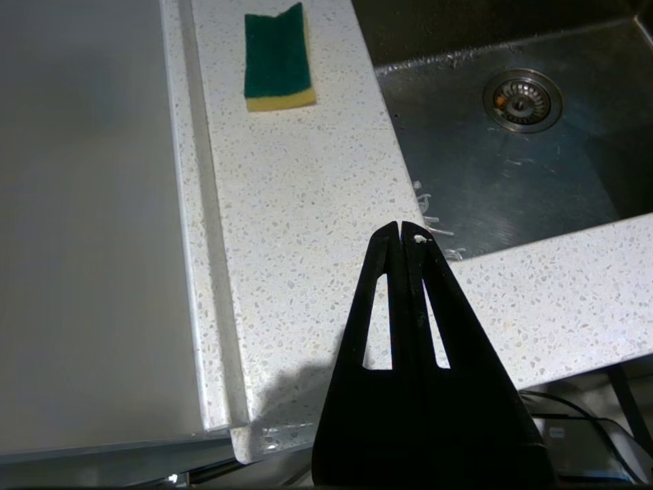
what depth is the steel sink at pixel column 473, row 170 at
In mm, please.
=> 617 millimetres
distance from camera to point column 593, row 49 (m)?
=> 0.672 metres
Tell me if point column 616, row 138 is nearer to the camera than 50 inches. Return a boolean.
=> True
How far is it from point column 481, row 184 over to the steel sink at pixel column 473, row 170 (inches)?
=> 1.0 inches
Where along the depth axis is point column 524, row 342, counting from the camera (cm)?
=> 30.5 centimetres
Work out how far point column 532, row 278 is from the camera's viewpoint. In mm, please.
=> 322 millimetres
